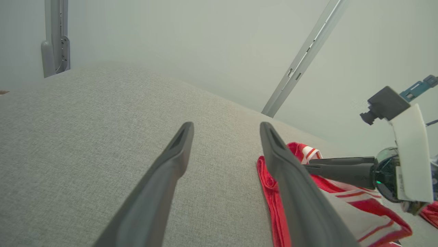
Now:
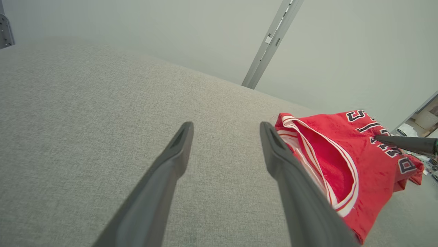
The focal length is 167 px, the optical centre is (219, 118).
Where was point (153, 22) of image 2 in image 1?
[188, 52]
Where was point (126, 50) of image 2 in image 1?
[168, 76]
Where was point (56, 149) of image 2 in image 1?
[123, 155]
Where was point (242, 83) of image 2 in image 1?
[262, 111]
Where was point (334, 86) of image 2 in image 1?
[353, 121]
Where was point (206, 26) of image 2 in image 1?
[234, 58]
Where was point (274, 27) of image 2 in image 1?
[296, 63]
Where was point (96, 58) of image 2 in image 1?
[147, 82]
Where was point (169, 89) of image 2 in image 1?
[204, 113]
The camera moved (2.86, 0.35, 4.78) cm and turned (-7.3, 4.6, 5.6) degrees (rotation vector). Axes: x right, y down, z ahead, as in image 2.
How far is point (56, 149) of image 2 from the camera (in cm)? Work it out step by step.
Match in image 1: (123, 155)
Lens distortion: too large to triangulate
Depth by eye ≈ 16.4 cm
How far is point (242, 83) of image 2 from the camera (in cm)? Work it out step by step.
Match in image 1: (262, 111)
Lens distortion: small
Corrected for the turn = (262, 111) rotated by (7.3, -4.6, -5.6) degrees = (247, 86)
Parallax in x = 247 − 242 = 5 px, too small to triangulate
Depth by eye ≈ 80.7 cm
